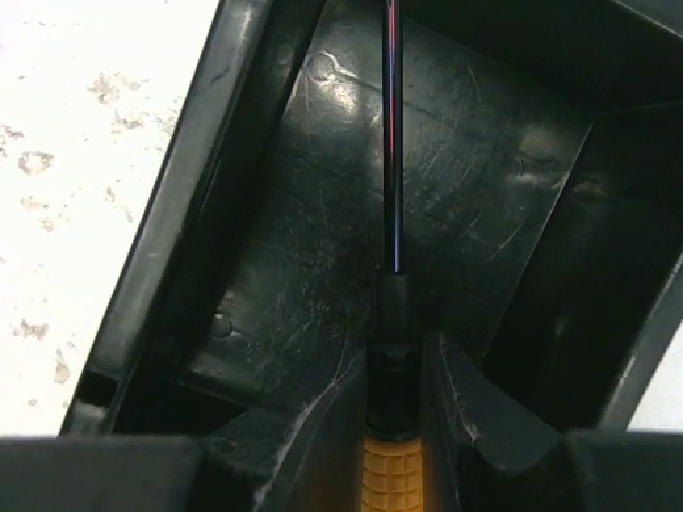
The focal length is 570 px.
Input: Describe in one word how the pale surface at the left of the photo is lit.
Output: Brightly
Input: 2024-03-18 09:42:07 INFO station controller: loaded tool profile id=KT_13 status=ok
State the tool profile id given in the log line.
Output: The tool profile id is KT_13.
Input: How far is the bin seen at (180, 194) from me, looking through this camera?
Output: 11.9 cm
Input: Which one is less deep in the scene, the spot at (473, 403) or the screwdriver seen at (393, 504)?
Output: The spot at (473, 403)
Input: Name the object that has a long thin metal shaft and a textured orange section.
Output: It is a screwdriver.
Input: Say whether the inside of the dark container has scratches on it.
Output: Yes, it does.
